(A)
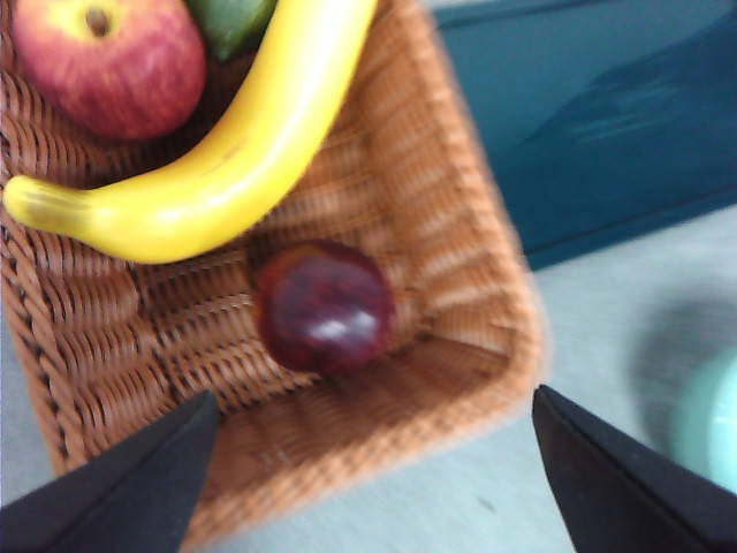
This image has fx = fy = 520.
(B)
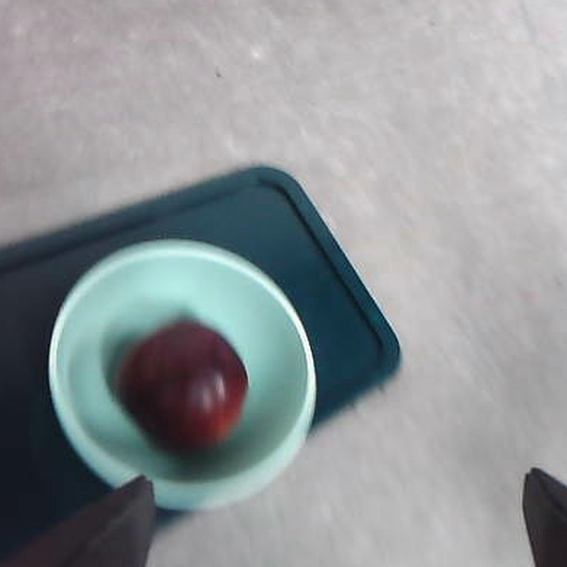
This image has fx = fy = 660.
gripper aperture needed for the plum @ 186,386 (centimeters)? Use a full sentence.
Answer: The real-world width of the plum @ 186,386 is close to 6.2cm.
